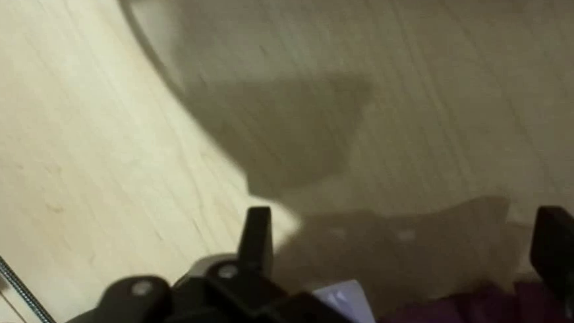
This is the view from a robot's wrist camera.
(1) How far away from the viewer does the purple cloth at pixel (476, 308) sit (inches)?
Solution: 7.7 inches
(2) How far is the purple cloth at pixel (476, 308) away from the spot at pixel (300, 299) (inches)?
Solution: 5.1 inches
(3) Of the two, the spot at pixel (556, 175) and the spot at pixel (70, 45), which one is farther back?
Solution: the spot at pixel (70, 45)
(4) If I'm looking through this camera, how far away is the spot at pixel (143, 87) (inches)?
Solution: 9.3 inches
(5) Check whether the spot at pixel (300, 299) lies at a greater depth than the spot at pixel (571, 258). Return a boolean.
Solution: false
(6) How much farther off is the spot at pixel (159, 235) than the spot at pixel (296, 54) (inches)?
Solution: 4.0 inches
